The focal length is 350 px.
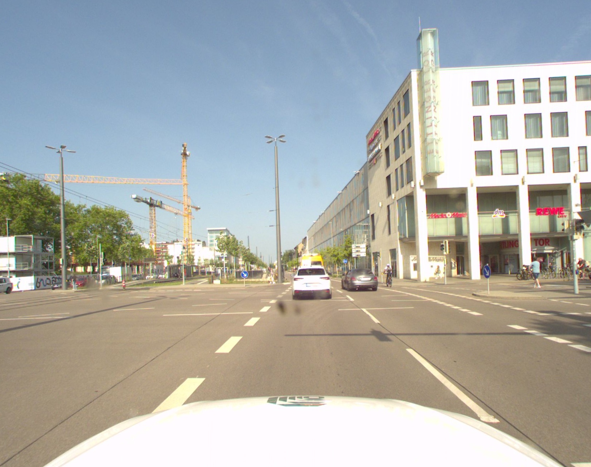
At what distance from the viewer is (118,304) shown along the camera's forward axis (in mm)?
15285

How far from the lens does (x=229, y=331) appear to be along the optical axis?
808 cm

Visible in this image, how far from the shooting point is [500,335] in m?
7.26

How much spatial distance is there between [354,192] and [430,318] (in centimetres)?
5501

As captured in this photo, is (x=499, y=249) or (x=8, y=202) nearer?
(x=499, y=249)

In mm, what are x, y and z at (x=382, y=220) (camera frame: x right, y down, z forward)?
(11519, -1560, 46947)

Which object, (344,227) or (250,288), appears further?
(344,227)

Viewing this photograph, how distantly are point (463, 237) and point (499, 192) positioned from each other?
6056 mm

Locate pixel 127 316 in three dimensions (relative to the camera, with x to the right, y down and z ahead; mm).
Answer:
(-5518, 2709, 11224)

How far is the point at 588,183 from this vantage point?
36384 mm

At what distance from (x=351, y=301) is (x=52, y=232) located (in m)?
76.5

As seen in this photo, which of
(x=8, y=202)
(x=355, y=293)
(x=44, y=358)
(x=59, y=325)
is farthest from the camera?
(x=8, y=202)

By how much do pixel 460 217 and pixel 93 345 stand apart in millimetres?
38861

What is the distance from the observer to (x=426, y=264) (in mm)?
34762

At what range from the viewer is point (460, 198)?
38773mm

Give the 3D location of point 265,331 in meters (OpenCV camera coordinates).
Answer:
(-0.72, 2.32, 8.17)

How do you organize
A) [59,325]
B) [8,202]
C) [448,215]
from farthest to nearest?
[8,202], [448,215], [59,325]

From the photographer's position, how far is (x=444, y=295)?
1643cm

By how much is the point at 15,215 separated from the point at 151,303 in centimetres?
6512

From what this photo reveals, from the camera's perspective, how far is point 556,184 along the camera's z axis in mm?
36237

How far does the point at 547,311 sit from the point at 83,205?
288ft

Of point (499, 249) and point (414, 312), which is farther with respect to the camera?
point (499, 249)

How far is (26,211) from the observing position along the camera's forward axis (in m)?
64.7
